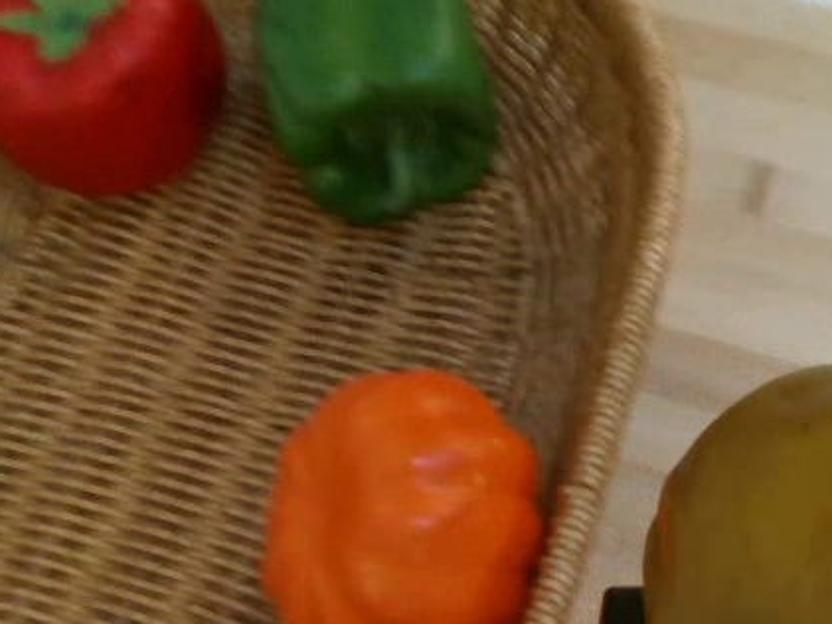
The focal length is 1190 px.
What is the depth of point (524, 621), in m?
0.28
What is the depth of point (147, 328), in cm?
38.6
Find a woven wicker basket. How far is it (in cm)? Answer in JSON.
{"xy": [609, 362], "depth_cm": 30.2}
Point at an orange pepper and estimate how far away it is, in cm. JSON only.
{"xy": [408, 526], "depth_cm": 28.8}
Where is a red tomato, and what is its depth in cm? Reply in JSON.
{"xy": [85, 66], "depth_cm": 34.8}
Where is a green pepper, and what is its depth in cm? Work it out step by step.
Location: (374, 81)
Edges: (265, 101), (491, 78)
Size in pixels = sqrt((491 - 265)^2 + (101 - 78)^2) = 227 px
Real size ≈ 6.5 cm
Distance = focal length * real size / size in pixels = 1190 * 6.5 / 227 = 34.1 cm
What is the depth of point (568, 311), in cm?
37.4
